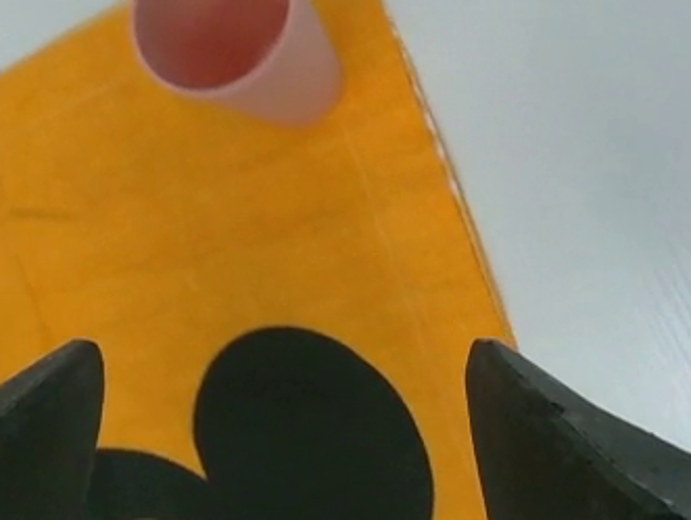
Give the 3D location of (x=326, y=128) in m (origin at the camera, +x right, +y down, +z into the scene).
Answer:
(-0.012, -0.080, 0.500)

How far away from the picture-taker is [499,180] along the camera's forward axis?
0.472 meters

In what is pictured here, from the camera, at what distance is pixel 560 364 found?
17.93 inches

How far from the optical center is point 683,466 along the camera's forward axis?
0.304 feet

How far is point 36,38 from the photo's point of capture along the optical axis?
22.07 inches

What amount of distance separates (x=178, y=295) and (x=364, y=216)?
0.425ft

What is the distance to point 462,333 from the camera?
1.540 ft

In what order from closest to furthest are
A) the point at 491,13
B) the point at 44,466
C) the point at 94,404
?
the point at 44,466 → the point at 94,404 → the point at 491,13

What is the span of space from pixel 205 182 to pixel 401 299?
0.146m

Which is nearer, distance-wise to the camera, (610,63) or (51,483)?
(51,483)

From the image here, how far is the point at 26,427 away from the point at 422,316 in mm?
381

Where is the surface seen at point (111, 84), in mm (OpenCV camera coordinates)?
(-158, -118, 541)

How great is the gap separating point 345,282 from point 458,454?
11.7cm

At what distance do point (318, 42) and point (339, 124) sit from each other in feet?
0.215

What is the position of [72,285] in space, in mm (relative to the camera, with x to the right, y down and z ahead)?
(-182, 17, 536)

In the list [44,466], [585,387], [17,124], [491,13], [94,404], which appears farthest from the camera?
[17,124]

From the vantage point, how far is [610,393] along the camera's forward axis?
0.448 m

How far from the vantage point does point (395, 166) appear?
48.7 centimetres

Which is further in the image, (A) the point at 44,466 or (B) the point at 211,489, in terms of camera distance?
(B) the point at 211,489

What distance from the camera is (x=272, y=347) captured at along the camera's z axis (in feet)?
1.633

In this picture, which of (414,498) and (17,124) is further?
(17,124)

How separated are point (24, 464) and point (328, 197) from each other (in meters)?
0.399

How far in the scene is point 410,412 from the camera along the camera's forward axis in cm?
47.4
